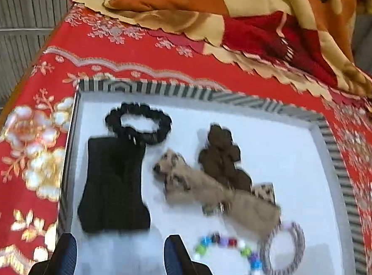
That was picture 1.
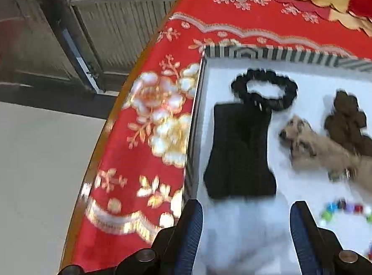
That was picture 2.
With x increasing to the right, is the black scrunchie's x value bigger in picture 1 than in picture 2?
no
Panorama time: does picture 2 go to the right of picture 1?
no
